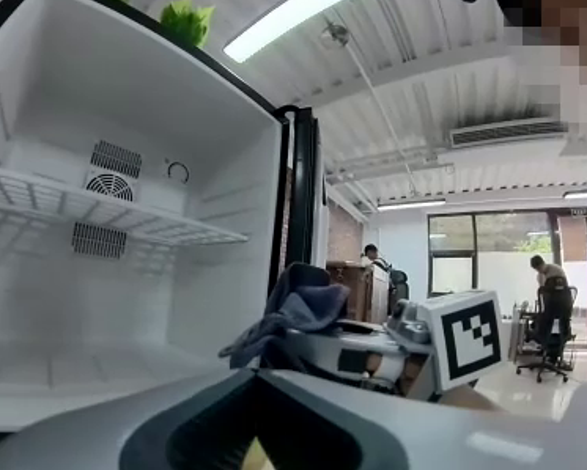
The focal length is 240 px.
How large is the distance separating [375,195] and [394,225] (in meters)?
0.649

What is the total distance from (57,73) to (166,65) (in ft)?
0.528

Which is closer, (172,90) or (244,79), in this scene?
(172,90)

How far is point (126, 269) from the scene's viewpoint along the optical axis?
334 millimetres

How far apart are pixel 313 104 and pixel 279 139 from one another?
239.2 cm

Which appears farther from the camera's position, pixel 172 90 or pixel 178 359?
pixel 178 359

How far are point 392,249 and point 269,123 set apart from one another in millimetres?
4440

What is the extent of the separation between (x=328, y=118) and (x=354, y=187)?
153.9cm

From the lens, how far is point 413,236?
13.918ft

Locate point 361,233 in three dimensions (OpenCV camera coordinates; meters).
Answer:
(1.362, -0.040, 4.852)

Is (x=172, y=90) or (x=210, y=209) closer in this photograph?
(x=172, y=90)

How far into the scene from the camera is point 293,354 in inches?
6.38

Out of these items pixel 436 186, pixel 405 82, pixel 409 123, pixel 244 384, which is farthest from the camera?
pixel 436 186

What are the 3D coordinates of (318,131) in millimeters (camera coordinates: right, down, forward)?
(43, -167, 378)

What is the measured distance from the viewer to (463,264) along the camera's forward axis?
386.7 centimetres

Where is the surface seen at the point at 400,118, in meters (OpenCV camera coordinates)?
(1.254, -1.335, 2.614)

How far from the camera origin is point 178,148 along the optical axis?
41.8 centimetres

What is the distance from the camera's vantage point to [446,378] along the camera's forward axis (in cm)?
14.8

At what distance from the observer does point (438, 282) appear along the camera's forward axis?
401.9 cm

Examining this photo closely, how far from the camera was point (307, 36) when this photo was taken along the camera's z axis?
173.8 centimetres

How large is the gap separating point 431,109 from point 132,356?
317.3 centimetres

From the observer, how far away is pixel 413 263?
13.690 feet

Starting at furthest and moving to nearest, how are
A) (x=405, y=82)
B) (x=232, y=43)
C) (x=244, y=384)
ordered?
(x=405, y=82) > (x=232, y=43) > (x=244, y=384)
